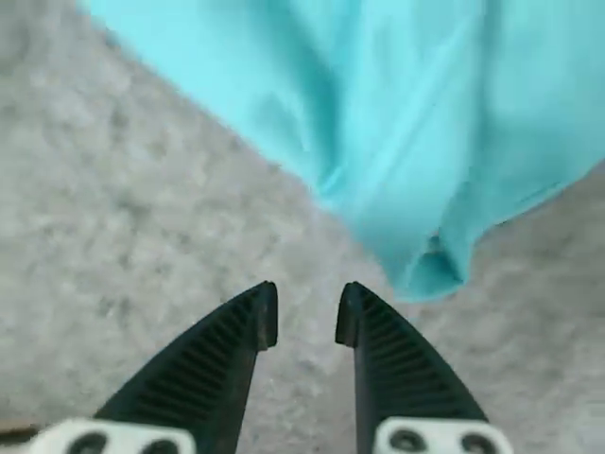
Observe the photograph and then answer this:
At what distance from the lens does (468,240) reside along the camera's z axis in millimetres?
175

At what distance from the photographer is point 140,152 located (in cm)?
16.3

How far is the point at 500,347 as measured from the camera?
200 millimetres

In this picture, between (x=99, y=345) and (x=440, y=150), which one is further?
(x=99, y=345)

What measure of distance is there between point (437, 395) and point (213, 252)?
11.9 centimetres

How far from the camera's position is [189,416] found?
0.081 m

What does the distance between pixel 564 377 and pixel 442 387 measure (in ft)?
0.518

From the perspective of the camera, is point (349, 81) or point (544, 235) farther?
point (544, 235)

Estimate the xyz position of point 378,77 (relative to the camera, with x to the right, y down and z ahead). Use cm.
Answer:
(2.3, -5.3, 14.9)

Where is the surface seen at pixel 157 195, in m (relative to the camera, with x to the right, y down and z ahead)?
(-0.062, -0.013, 0.170)

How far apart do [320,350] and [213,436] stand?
13.0 centimetres

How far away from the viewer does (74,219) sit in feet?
0.576

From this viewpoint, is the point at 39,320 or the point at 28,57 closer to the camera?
the point at 28,57

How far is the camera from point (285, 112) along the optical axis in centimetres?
15.5

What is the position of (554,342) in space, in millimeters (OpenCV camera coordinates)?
(112, 53, 198)

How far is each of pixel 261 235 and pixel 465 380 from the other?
0.124m

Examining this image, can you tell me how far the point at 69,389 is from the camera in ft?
0.709

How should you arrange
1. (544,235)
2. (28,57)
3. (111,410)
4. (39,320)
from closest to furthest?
(111,410) < (28,57) < (544,235) < (39,320)

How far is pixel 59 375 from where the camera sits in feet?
0.695

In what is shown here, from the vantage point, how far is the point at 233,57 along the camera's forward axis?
14.7cm

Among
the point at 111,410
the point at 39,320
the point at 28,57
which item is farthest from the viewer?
the point at 39,320

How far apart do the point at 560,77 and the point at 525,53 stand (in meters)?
0.015

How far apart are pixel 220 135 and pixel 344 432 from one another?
0.544 ft
